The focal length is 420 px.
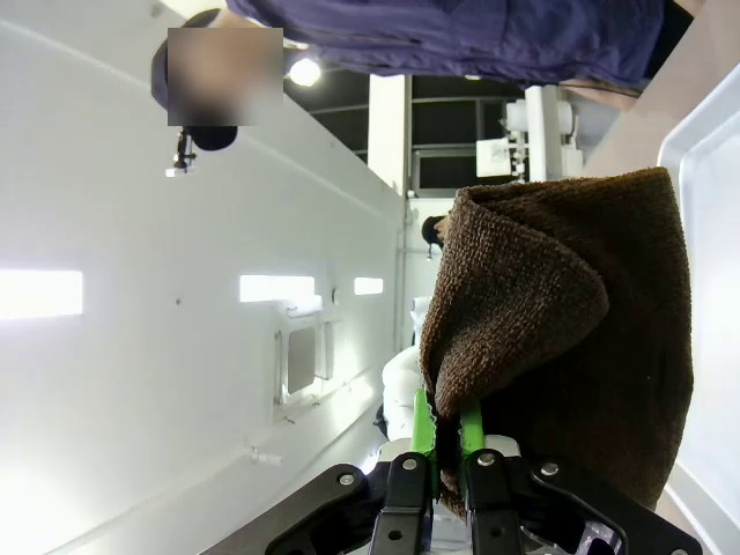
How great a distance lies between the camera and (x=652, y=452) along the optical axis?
0.12 m

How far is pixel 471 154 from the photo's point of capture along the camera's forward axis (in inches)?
220.41

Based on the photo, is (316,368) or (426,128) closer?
(316,368)

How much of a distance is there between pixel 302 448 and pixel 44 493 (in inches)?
88.40

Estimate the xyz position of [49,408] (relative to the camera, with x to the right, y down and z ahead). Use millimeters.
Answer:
(-1226, 463, 1277)

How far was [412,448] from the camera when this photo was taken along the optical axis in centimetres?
10.8

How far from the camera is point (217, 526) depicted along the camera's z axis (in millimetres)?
2165

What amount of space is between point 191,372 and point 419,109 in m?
4.99

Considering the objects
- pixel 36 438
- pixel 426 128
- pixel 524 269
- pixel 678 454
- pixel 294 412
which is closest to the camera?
pixel 524 269

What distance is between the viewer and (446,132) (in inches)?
221.73

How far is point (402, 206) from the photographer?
5755 mm

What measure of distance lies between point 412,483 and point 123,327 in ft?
6.35

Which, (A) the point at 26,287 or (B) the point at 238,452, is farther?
(B) the point at 238,452

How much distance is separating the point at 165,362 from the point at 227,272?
69.5cm

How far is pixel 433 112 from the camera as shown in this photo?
564.0cm

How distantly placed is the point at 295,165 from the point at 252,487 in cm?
237.5

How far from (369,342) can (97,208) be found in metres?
3.41

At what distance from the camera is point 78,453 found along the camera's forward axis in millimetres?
1378

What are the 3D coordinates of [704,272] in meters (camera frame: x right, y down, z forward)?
(0.330, -0.017, 0.314)

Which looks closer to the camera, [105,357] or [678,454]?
[678,454]

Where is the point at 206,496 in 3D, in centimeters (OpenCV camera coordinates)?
(-90.4, 118.8, 211.7)

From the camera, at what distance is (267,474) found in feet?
8.95

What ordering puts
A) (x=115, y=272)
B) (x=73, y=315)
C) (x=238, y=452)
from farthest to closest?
1. (x=238, y=452)
2. (x=115, y=272)
3. (x=73, y=315)
